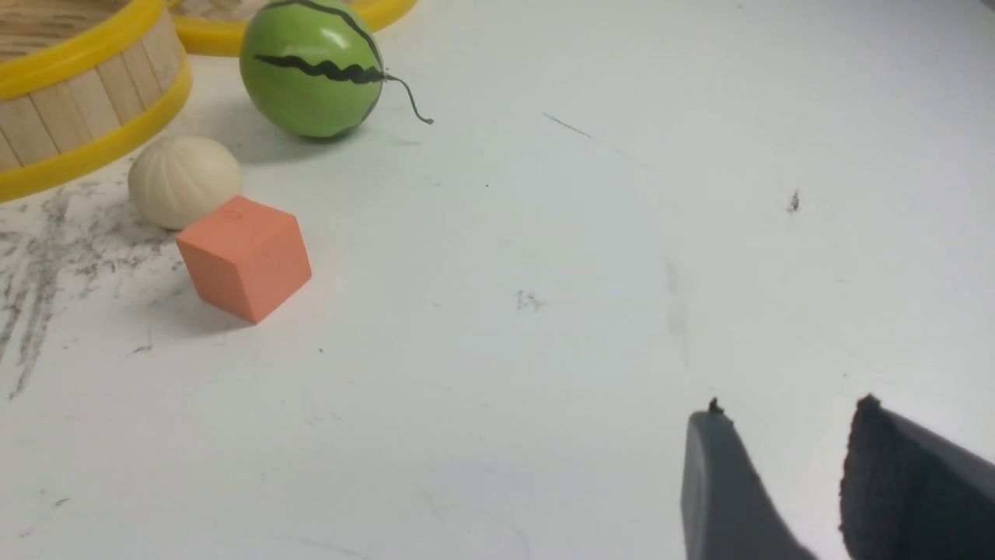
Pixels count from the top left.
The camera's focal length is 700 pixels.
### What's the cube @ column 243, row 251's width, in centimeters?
5.3

